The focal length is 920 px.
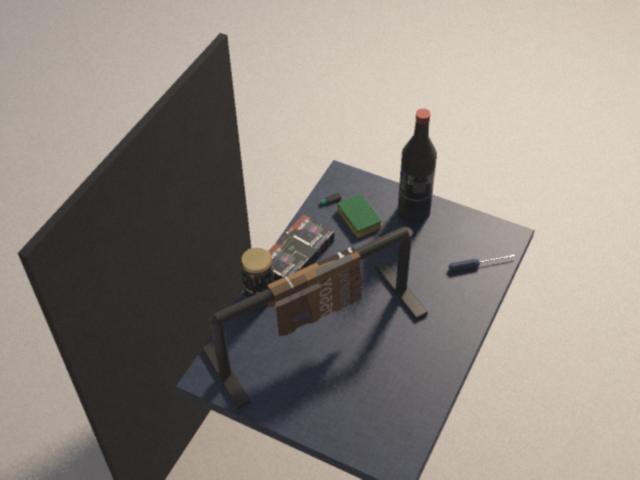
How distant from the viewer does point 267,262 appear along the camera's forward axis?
1866 millimetres

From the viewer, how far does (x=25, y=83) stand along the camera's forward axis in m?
3.861

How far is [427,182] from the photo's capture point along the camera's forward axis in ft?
6.531

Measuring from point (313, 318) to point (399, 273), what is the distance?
0.706ft

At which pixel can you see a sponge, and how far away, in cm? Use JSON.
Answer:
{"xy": [359, 215], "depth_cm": 207.2}

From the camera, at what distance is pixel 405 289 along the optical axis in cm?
194.5

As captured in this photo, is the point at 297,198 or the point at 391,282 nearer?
the point at 391,282

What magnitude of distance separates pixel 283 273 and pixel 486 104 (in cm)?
202.8

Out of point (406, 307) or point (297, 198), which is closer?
point (406, 307)

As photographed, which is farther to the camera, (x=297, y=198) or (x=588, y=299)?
(x=297, y=198)

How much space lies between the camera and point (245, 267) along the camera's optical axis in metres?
1.859

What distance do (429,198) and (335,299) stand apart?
1.232 feet

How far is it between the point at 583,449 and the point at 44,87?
100.66 inches

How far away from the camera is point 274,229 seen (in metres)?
3.323

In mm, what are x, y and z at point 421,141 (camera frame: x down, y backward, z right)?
(-205, -1920, 212)

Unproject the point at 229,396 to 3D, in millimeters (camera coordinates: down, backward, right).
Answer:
(307, -1805, -177)

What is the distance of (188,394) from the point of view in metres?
1.818

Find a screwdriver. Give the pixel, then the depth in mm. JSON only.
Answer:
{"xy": [469, 264], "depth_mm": 1988}

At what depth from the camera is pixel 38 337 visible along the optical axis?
303.7 centimetres
